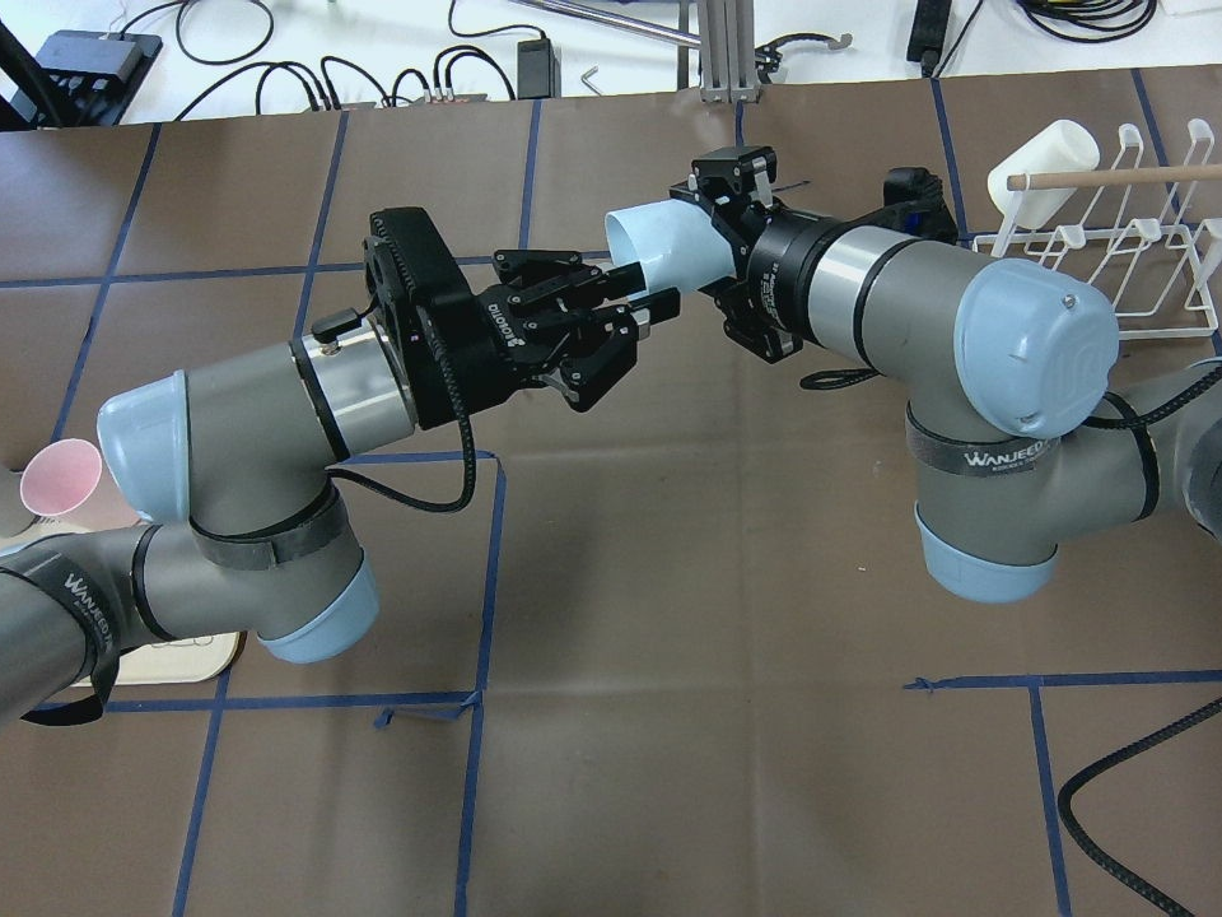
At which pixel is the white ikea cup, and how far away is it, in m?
(1059, 145), 0.817 m
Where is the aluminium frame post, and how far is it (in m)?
(727, 27), 0.971 m
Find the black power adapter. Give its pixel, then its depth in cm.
(539, 69), 120.2 cm
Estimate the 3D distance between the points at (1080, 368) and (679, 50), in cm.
98.5
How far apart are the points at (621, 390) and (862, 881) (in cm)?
50.6
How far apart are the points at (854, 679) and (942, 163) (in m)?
0.593
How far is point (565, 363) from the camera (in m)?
0.542
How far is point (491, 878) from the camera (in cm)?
73.5
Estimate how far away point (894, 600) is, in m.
0.809
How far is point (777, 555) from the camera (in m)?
0.835
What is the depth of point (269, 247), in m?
1.028
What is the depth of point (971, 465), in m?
0.451
